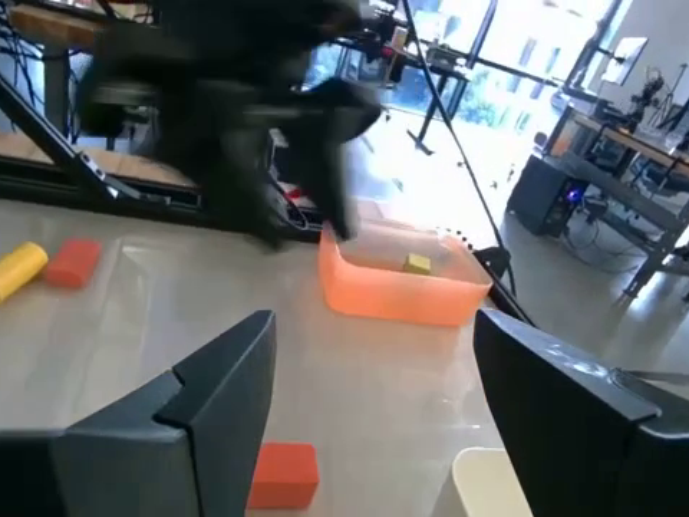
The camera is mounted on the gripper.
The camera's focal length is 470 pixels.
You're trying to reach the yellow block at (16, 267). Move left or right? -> left
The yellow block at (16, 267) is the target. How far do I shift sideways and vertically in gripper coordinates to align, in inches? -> left by 11.1; down by 3.5
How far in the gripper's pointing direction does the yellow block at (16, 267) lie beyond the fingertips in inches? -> 10.2
